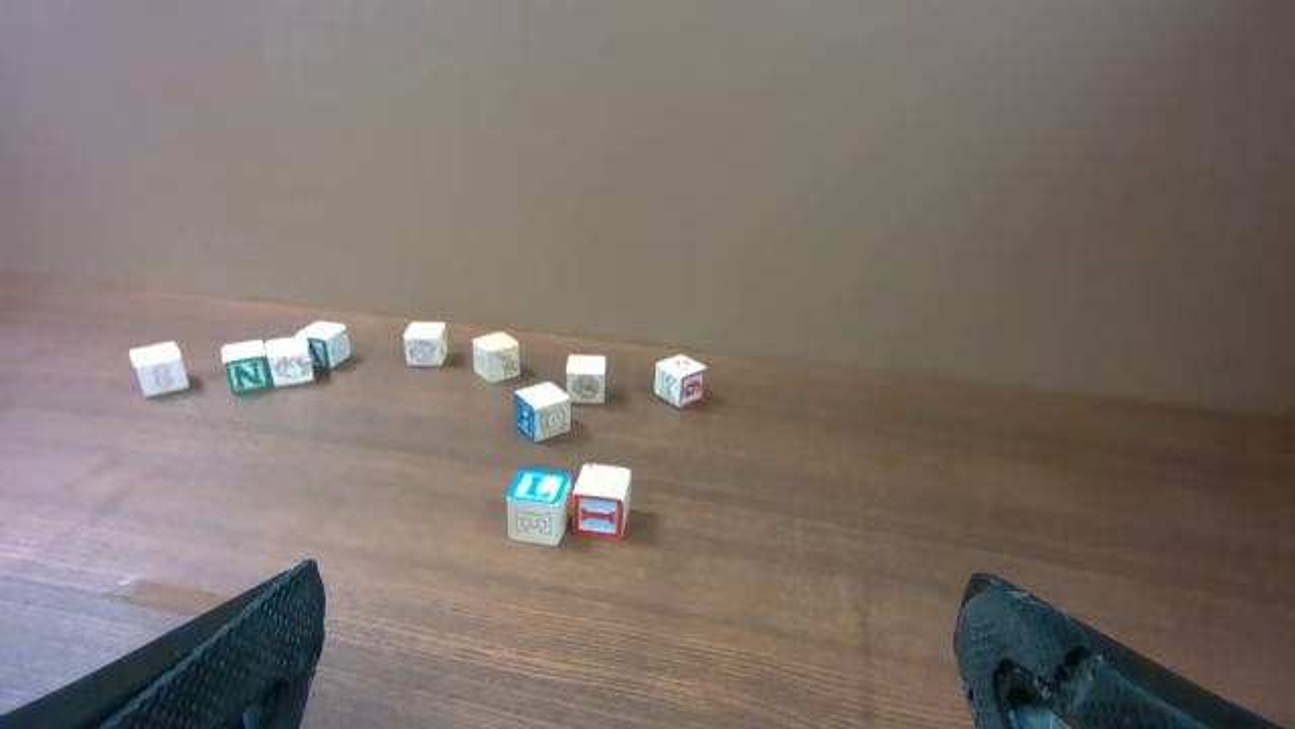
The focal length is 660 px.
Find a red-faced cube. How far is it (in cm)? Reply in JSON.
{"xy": [599, 517], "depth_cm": 38.1}
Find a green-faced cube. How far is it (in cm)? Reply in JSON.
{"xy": [245, 357], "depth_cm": 51.0}
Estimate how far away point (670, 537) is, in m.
0.390
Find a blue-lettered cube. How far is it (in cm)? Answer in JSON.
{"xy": [541, 403], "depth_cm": 46.7}
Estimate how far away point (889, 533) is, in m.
0.404
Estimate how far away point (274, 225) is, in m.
0.657
